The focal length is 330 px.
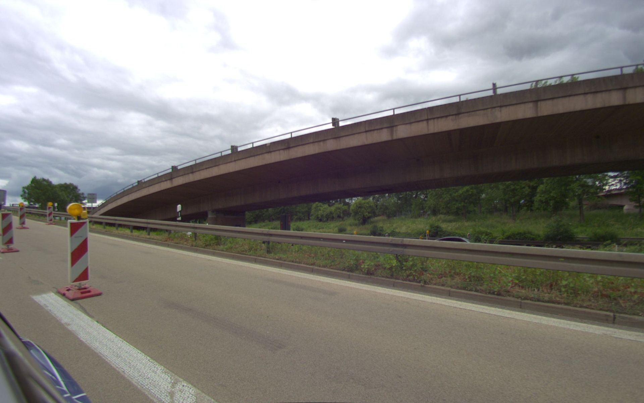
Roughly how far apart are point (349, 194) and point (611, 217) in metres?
36.1

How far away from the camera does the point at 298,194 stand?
77.4 ft

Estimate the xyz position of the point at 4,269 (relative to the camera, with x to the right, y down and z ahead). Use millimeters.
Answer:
(-7582, 1623, 8114)

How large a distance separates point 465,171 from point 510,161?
7.29 ft

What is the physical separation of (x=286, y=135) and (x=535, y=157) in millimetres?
13371

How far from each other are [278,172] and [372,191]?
632cm

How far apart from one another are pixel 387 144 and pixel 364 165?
3.70 meters

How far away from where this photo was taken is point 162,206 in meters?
35.4

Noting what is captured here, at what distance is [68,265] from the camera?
335 inches

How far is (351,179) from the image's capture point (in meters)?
21.5

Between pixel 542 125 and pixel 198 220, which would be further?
pixel 198 220

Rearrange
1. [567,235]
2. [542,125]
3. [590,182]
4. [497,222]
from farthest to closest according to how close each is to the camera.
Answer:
[497,222], [590,182], [567,235], [542,125]

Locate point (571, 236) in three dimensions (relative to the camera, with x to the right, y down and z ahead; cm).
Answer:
(1760, 240, 2317)

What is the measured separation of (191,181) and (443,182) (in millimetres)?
17238

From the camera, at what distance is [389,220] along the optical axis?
66.0m

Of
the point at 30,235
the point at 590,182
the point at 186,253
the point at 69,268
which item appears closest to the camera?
the point at 69,268

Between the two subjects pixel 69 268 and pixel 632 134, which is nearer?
pixel 69 268

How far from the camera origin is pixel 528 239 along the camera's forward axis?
2507 centimetres

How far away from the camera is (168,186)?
2638 centimetres

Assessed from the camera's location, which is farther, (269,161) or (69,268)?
(269,161)

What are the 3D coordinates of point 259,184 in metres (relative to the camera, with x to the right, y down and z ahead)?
(-4.30, -1.17, 25.17)

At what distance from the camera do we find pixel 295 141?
18.7 metres

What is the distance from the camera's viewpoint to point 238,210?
29.2 m
